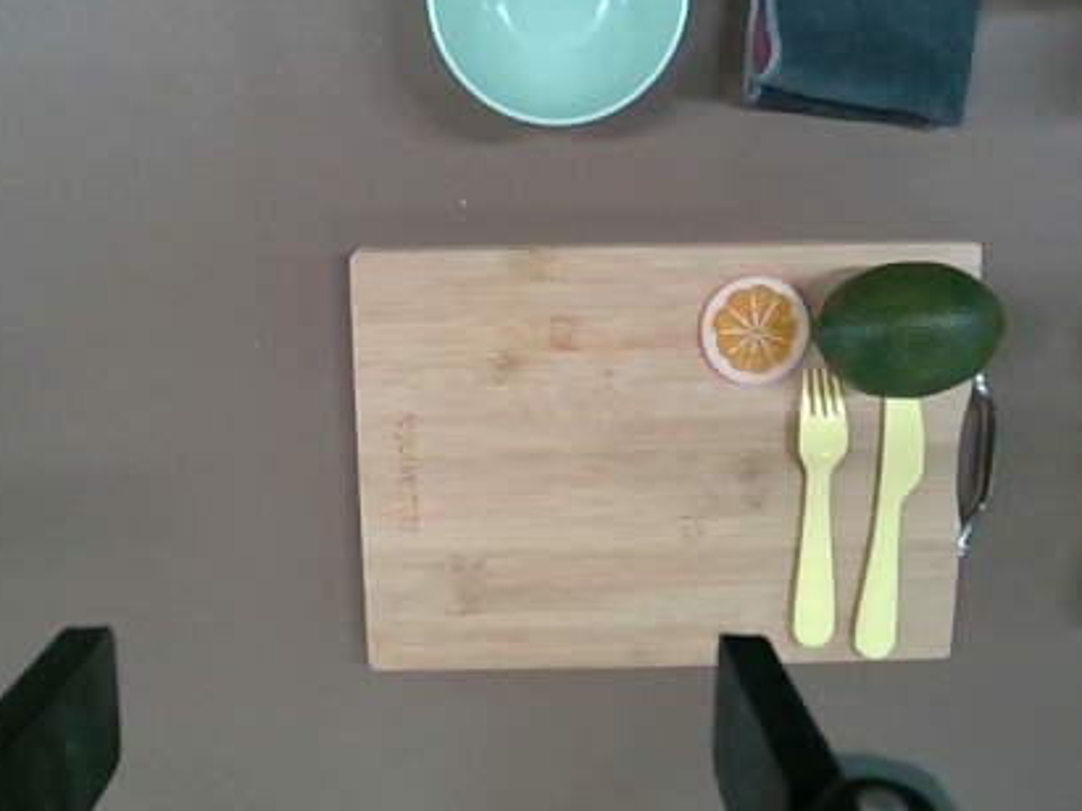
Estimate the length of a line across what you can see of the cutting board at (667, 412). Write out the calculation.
True size ≈ 23.7 cm
Opposite edges: (665, 247), (671, 666)
Size in the image = √((671 − 665)² + (666 − 247)²) = 419 px
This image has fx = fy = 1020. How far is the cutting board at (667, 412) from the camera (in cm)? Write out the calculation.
Distance = focal length × true size / size in the image = 1020 × 23.7 / 419 = 57.7 cm
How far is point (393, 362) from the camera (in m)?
0.54
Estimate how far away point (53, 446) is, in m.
0.56
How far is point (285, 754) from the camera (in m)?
0.59
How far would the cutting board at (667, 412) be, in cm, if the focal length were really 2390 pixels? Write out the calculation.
Distance = focal length × true size / size in the image = 2390 × 23.7 / 419 = 135.2 cm
